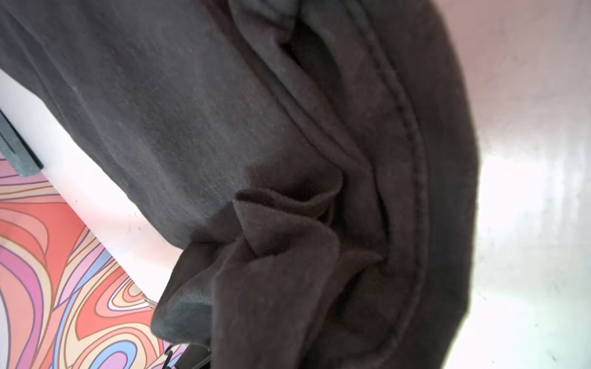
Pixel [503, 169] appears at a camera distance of 8 centimetres.
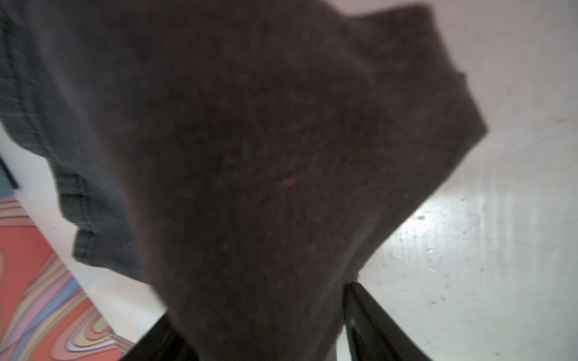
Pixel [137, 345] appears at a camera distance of 6 centimetres.
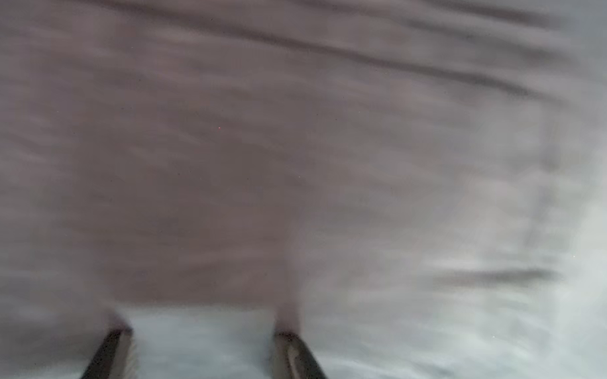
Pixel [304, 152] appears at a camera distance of 9 centimetres.
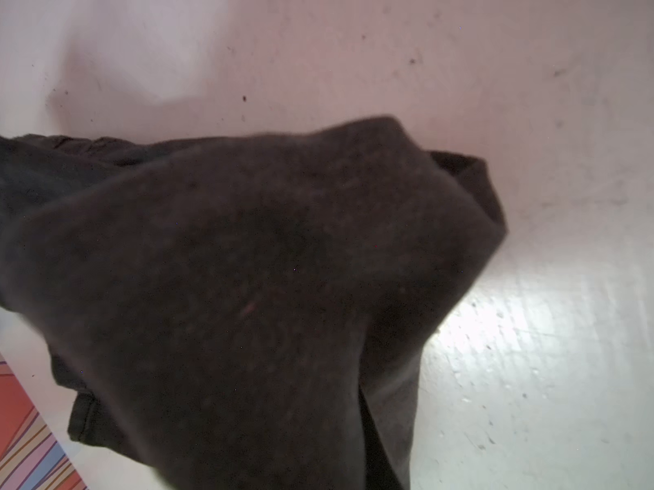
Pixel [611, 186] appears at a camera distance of 8 centimetres.
